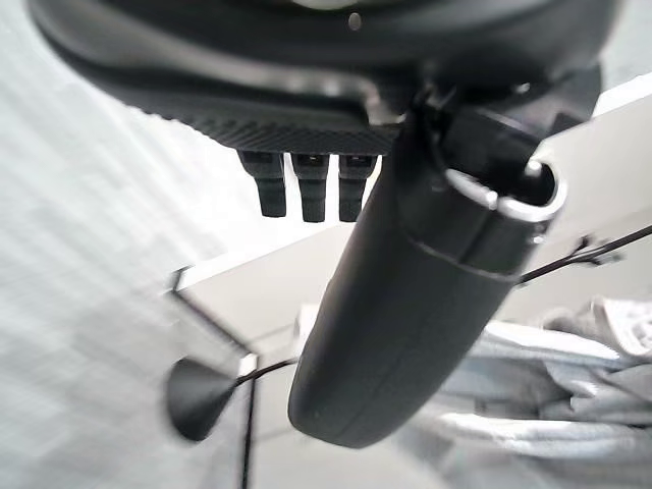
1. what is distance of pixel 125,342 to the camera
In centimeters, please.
Roughly 88.5 cm from the viewpoint.
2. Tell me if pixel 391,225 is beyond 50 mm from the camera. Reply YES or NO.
YES
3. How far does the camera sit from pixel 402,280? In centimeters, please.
I'd estimate 7.0 cm.
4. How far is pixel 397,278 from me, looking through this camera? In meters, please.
Pixel 397,278 sits about 0.070 m away.
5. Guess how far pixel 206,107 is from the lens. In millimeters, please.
Estimated at 59 mm.
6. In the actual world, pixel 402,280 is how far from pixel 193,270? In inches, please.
Around 46.3 in, point to point.
